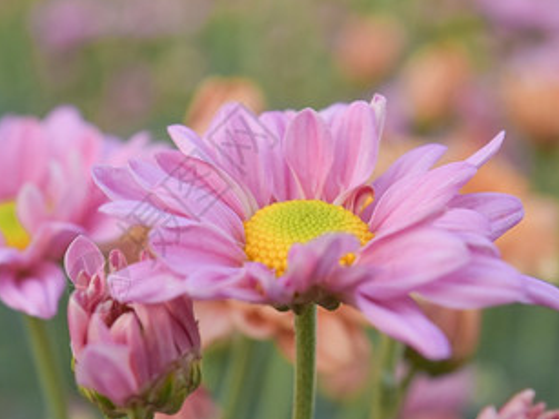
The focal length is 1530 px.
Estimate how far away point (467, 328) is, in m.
0.24
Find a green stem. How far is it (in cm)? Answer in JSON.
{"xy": [53, 392], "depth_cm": 22.3}
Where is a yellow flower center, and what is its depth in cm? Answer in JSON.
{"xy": [297, 230], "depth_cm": 18.6}
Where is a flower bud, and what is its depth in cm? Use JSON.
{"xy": [130, 334], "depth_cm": 16.8}
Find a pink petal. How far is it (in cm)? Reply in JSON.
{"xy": [476, 285], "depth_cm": 16.8}
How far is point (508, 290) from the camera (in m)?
0.17
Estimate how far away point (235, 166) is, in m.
0.20
